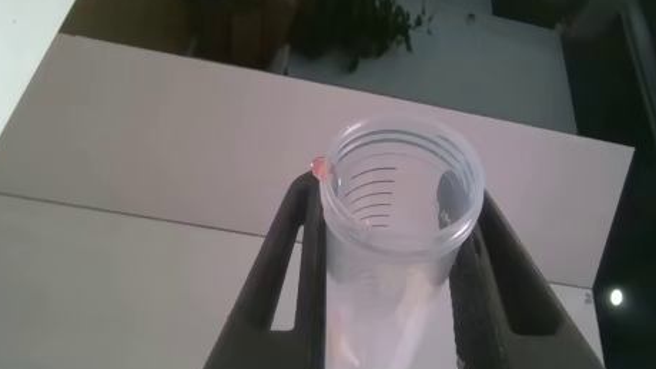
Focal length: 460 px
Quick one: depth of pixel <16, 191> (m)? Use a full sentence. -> Pixel <16, 191> appears at a camera distance of 1.139 m.
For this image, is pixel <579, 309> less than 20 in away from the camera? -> No
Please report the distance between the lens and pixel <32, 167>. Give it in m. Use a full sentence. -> In camera coordinates, pixel <32, 167> has a depth of 1.133 m.
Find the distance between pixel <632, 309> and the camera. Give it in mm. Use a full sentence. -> Pixel <632, 309> has a depth from the camera of 3007 mm.
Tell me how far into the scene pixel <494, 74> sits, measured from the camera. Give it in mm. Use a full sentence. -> Along the camera's viewing axis, pixel <494, 74> is 4251 mm out.
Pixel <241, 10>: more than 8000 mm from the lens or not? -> No
